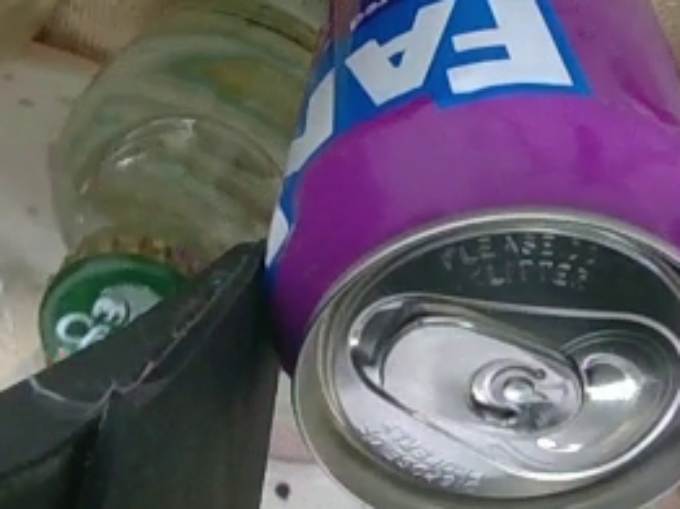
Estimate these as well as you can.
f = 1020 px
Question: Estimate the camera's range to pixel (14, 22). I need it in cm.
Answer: 25.8 centimeters

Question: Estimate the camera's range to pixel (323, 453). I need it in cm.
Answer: 13.5 centimeters

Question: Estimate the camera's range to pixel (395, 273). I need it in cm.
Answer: 11.6 centimeters

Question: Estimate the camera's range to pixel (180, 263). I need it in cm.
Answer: 16.2 centimeters

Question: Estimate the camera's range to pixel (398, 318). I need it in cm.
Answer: 12.0 centimeters

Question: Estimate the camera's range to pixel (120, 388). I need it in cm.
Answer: 9.8 centimeters

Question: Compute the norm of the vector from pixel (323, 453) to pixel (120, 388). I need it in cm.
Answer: 4.3 centimeters

